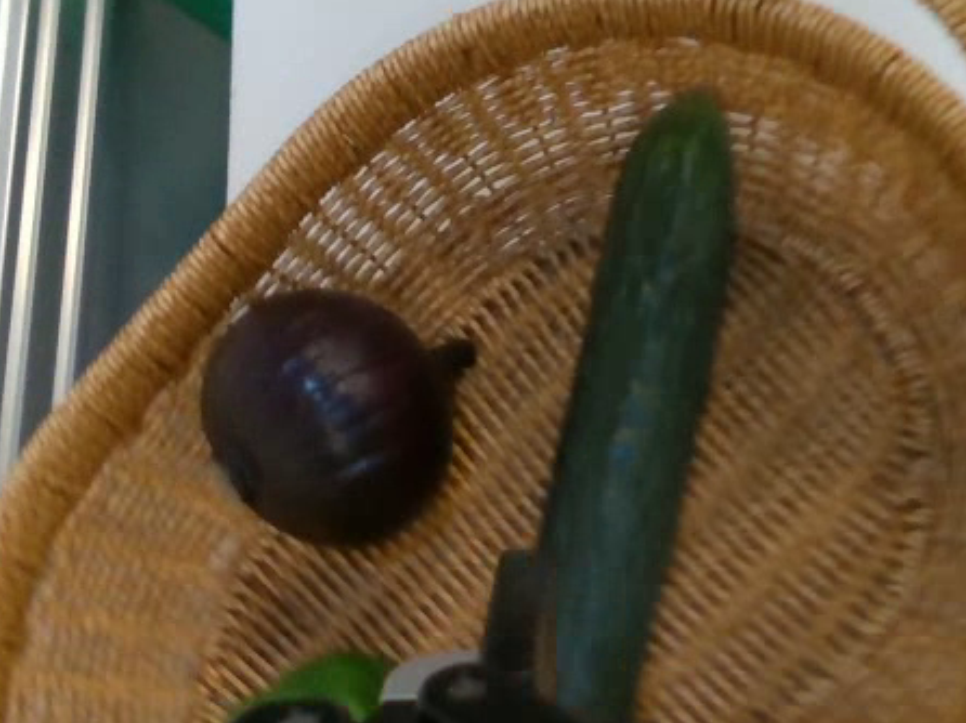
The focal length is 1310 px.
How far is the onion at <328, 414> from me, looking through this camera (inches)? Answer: Depth: 14.6 inches.
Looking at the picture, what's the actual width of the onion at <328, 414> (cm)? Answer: Just about 7.5 centimetres.
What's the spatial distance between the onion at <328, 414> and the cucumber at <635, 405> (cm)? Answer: About 8.7 centimetres.
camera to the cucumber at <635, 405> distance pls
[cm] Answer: I'd estimate 36.3 centimetres.
